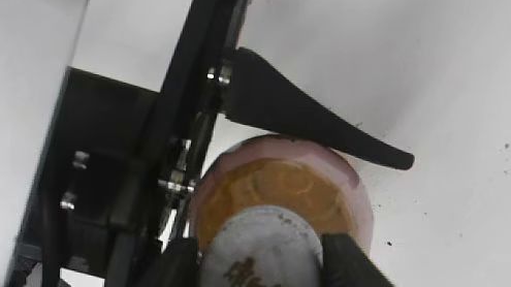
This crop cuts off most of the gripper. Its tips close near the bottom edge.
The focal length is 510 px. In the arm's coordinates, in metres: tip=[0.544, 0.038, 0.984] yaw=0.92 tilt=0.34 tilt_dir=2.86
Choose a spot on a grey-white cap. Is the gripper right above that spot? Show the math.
Grey-white cap: at (261, 273)
Spot straight below the gripper: (261, 275)
Offset right in the image ≈ 0.001 m
Offset up in the image ≈ 0.003 m
Image right, in the arm's axes = (cos(yaw), sin(yaw)) = (cos(0.92), sin(0.92)) = (0.606, 0.796)
Image up, in the arm's axes = (-sin(yaw), cos(yaw)) = (-0.796, 0.606)
Move = offset right × image right + offset up × image up = 0.001 × (0.606, 0.796) + 0.003 × (-0.796, 0.606) = (-0.002, 0.003) m
New position = tip + move = (0.544, 0.038) + (-0.002, 0.003) = (0.542, 0.041) m
Length of the move = √((-0.002)² + 0.003²) = 0.004 m
Lined up (within 0.02 m)? 0.004 < 0.02, so yes
